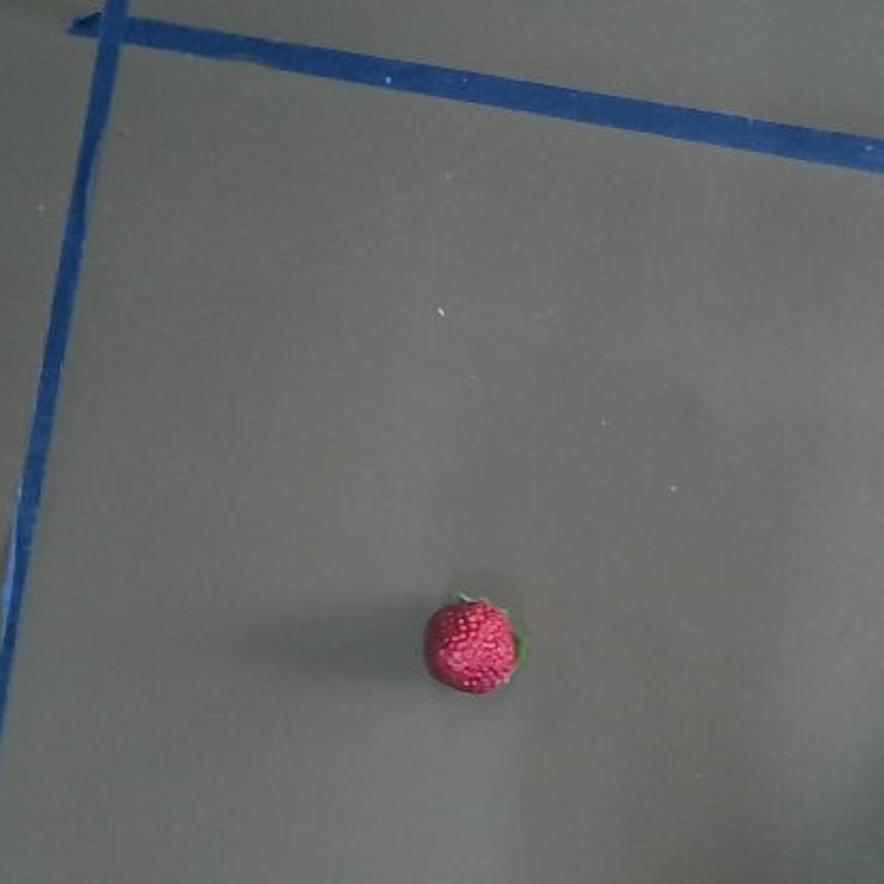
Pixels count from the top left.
The breadth of the small red strawberry is about three centimetres.
